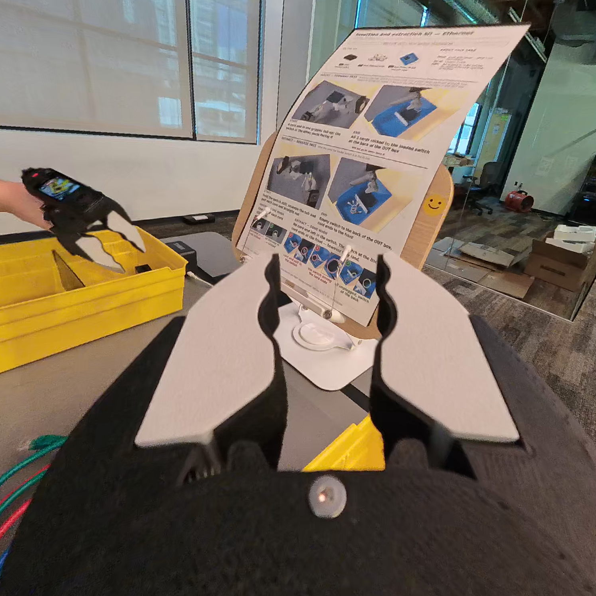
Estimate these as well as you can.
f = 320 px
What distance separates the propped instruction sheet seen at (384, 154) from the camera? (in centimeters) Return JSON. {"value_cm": 38.5}
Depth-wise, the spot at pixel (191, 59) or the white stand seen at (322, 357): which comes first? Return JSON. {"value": "white stand seen at (322, 357)"}
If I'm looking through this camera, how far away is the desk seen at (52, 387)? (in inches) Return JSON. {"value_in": 18.6}
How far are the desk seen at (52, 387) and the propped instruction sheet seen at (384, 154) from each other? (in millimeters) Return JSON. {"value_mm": 528}
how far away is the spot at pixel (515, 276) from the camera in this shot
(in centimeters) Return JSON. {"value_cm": 279.0}
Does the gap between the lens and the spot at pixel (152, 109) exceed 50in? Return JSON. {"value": true}
